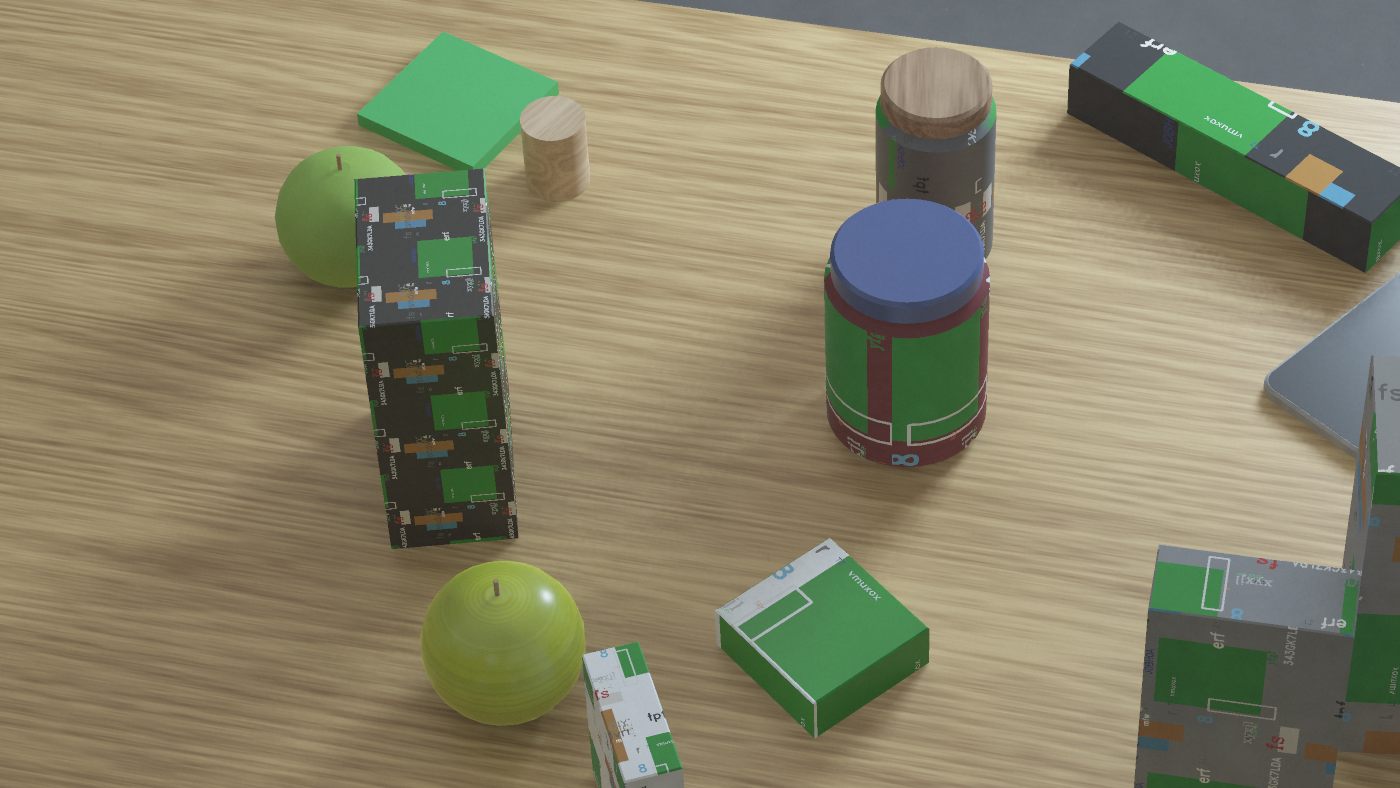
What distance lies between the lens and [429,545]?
6.211 ft

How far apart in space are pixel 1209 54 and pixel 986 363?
1609mm

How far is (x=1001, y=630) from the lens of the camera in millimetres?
1844

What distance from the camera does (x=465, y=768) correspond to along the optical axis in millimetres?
1799

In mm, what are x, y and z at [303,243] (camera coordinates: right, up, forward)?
(-209, 79, 1978)

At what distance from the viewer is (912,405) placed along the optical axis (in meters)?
1.876

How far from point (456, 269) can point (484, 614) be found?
0.545ft

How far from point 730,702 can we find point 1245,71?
5.704ft

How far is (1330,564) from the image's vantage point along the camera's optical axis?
1.865 meters

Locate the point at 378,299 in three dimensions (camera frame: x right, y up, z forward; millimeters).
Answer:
(-153, 45, 1785)

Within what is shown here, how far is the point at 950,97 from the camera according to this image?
6.324ft

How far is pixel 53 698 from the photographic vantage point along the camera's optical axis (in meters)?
1.837

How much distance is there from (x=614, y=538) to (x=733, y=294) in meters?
0.180

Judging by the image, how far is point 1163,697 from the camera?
1667mm

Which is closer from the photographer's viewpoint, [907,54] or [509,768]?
[509,768]

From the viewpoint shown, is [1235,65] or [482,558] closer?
[482,558]

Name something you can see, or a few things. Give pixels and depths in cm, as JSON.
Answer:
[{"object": "tile", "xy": [455, 103], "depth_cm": 210.2}, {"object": "cylinder", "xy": [555, 148], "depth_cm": 202.9}]

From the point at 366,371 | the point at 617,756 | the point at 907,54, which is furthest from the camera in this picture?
the point at 907,54
